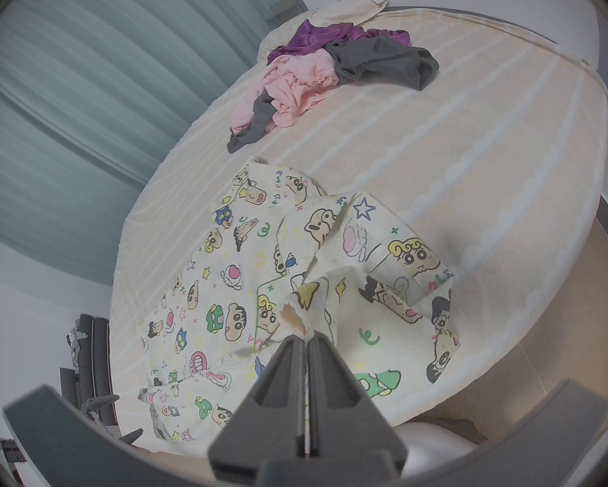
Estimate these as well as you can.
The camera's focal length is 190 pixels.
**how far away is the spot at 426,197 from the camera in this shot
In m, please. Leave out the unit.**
0.184

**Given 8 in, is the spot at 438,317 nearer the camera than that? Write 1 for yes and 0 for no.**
1

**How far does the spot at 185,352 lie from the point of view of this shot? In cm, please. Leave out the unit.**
28.5

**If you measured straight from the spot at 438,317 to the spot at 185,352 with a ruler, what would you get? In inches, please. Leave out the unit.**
15.4

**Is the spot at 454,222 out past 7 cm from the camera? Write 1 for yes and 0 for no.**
1

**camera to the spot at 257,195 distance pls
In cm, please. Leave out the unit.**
29.3

